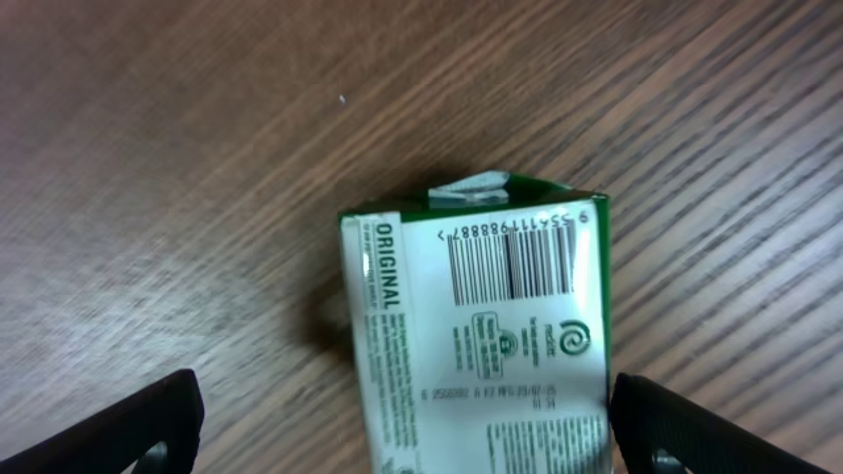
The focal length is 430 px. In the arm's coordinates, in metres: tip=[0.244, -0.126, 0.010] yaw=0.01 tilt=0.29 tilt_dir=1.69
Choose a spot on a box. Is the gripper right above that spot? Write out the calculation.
Box: at (476, 257)
Spot straight below the gripper: (416, 392)
Error right in the picture ≈ 0.011 m
Error up in the picture ≈ 0.032 m
Picture right, in the arm's axes = (cos(yaw), sin(yaw)) = (cos(0.01), sin(0.01)) = (1.000, 0.010)
Picture up, in the arm's axes = (-sin(yaw), cos(yaw)) = (-0.010, 1.000)
Move = error right × picture right + error up × picture up = 0.011 × (1.000, 0.010) + 0.032 × (-0.010, 1.000) = (0.011, 0.032) m
Target = tip + move = (0.244, -0.126) + (0.011, 0.032) = (0.255, -0.094) m
Length of the move = √(0.011² + 0.032²) = 0.034 m
Lined up (within 0.02 m)? 0.034 ≥ 0.02, so no
